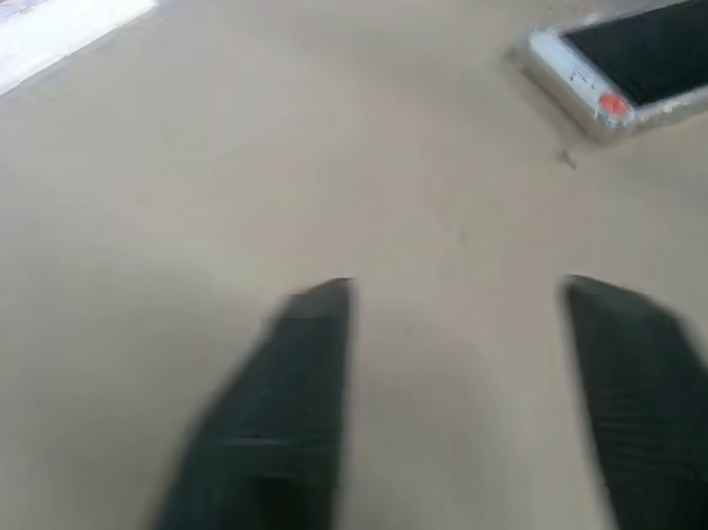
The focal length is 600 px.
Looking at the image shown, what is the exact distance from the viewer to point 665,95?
0.660 feet

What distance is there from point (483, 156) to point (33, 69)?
0.161m

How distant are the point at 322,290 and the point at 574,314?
0.041 meters

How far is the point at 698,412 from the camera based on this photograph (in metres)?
0.062

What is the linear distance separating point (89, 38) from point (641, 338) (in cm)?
22.7

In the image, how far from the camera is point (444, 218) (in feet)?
0.560

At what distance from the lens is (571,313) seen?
94mm

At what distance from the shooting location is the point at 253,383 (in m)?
0.070

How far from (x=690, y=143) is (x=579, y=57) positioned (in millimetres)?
51

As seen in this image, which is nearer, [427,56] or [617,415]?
[617,415]

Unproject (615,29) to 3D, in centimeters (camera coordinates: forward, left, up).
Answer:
(22.3, -10.2, 9.2)

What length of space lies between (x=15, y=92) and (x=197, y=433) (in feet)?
0.632

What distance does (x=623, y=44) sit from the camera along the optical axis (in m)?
0.218

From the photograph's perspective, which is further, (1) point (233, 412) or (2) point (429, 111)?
(2) point (429, 111)

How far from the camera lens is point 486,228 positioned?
168 millimetres

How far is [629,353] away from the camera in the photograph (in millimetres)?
74

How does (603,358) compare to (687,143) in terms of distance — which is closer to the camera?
(603,358)

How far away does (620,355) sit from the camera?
7.7cm

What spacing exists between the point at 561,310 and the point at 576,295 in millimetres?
44

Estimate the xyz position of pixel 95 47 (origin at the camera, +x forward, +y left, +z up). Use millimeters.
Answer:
(226, 94, 80)

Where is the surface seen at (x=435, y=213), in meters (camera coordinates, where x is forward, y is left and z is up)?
(0.172, -0.024, 0.015)
